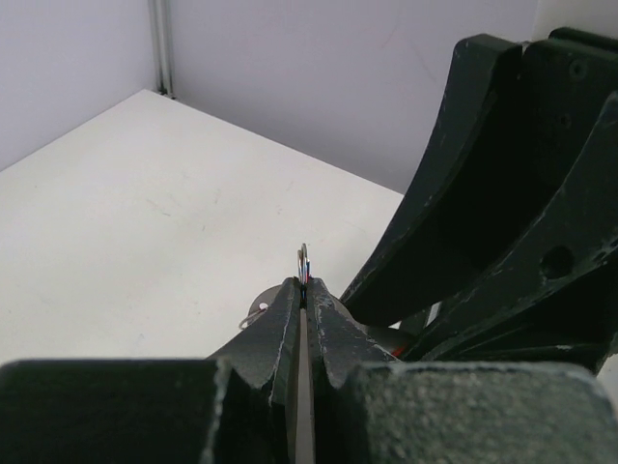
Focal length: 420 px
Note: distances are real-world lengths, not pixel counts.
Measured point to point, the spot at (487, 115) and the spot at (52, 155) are 80.8 cm apart.
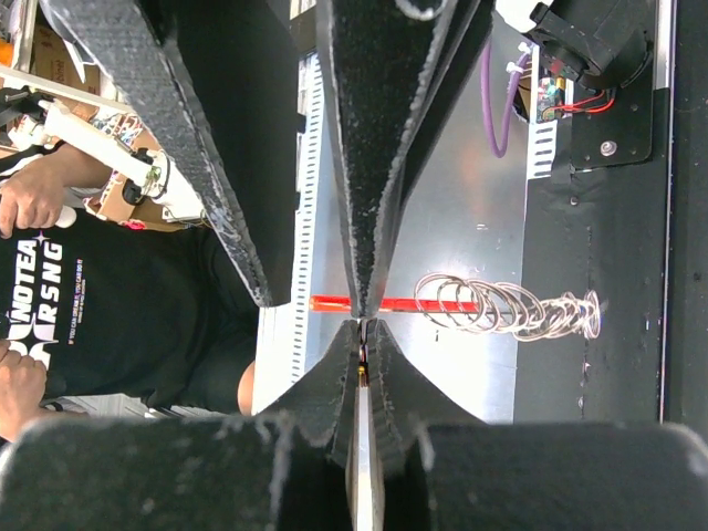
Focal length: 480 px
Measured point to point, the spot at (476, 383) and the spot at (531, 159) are 24.4 cm apart.
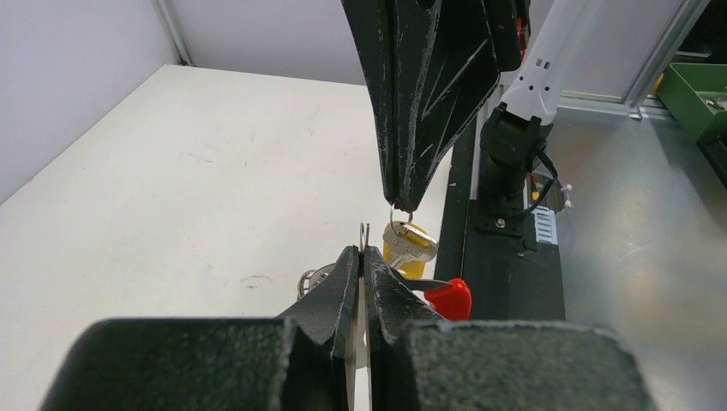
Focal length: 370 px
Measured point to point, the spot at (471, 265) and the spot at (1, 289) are 63.9 cm apart.
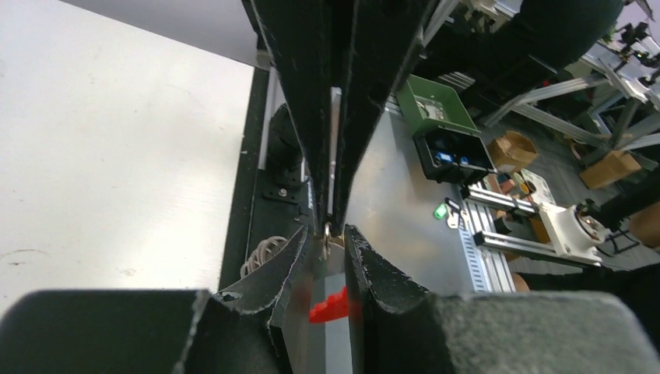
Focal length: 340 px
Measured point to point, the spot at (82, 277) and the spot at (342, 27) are 46.3 cm apart.
